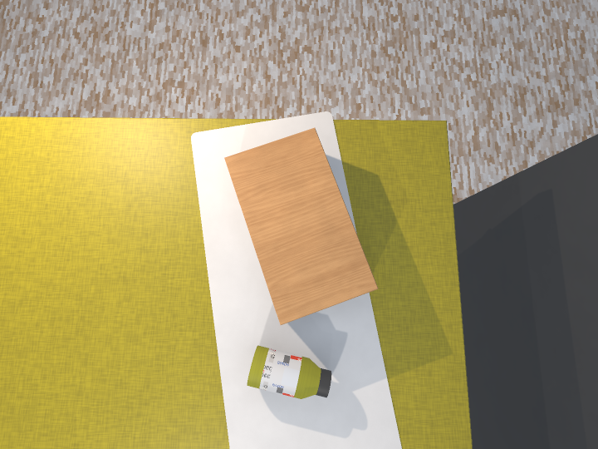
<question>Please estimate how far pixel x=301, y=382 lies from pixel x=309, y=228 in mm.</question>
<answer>177</answer>
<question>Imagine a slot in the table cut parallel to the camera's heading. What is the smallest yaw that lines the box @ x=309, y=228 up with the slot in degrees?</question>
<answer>21</answer>
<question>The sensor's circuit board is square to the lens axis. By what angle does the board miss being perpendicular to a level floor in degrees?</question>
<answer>80</answer>
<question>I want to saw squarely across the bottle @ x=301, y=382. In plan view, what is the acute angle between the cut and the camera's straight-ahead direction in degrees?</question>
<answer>13</answer>
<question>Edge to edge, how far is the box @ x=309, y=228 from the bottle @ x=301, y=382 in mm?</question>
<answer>36</answer>
